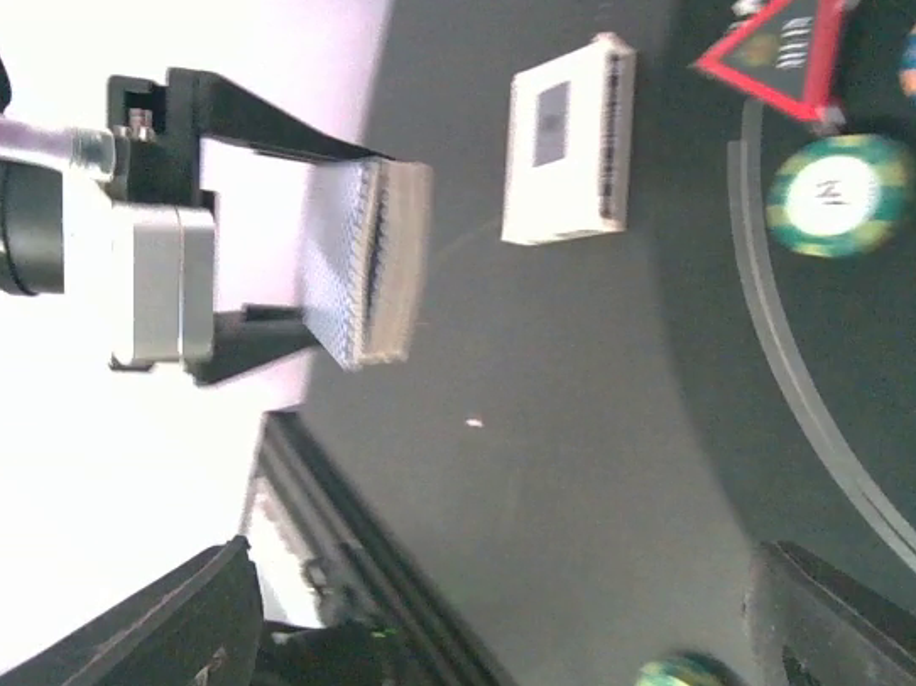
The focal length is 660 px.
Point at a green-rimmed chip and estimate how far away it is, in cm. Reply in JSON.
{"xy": [837, 196], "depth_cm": 21.6}
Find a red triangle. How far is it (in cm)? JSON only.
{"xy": [803, 98], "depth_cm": 23.4}
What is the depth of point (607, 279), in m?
0.321
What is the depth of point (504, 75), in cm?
40.0
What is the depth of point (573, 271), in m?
0.340
